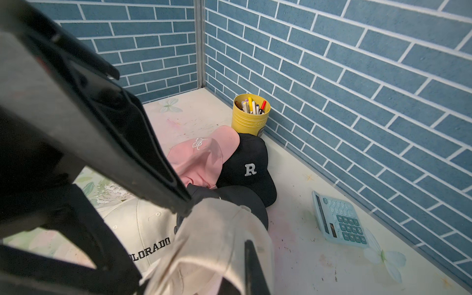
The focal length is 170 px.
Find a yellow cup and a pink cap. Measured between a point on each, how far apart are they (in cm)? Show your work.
Yellow cup: pixel (246, 123), depth ≈ 50.0 cm
Pink cap: pixel (197, 157), depth ≈ 40.3 cm
Difference in the image plane ≈ 15.5 cm
Depth difference = 50.0 - 40.3 = 9.7 cm
Straight-line distance = √(difference in the image plane² + depth difference²) = √(15.5² + 9.7²) = 18.3 cm
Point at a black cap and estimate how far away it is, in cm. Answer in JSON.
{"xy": [244, 171], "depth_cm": 45.2}
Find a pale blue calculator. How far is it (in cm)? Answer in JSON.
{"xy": [341, 228], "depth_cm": 43.8}
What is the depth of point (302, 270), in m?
0.379
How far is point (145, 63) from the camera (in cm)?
68.8
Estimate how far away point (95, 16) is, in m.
0.521
